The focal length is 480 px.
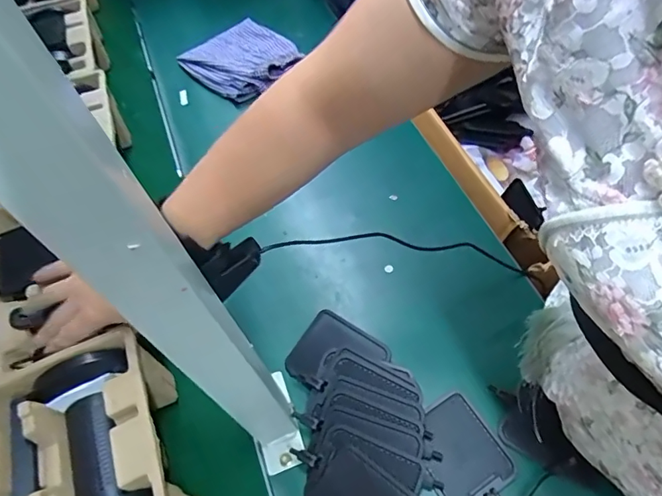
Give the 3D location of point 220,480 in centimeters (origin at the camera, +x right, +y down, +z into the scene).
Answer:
(-11.1, 23.7, 50.4)

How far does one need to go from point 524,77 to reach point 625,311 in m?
0.12

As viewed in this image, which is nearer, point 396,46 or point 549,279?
point 396,46

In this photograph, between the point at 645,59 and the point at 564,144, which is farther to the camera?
the point at 564,144

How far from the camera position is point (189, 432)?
52.8 cm

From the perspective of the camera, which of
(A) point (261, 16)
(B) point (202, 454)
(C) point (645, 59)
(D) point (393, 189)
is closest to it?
(C) point (645, 59)

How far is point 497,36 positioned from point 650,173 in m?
0.12

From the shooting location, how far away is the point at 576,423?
1.168ft

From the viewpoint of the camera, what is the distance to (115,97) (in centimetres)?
80.9

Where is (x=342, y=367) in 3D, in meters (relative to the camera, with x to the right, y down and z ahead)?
(0.013, 0.123, 0.498)

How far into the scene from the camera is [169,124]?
843 mm

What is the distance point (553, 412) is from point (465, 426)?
0.285ft

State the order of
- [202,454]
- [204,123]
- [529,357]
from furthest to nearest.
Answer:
1. [204,123]
2. [202,454]
3. [529,357]

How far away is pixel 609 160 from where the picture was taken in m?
0.20

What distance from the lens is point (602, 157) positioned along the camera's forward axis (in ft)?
0.65

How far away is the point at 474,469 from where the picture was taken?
1.469 ft

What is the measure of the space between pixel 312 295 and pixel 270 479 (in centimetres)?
21.2

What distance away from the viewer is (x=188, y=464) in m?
0.51

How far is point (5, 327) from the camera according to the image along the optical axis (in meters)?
0.51

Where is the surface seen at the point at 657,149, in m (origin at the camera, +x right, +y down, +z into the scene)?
(0.130, -0.039, 0.182)

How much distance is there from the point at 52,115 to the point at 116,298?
0.10m

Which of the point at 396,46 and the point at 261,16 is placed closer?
the point at 396,46

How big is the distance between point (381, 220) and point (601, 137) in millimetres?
459
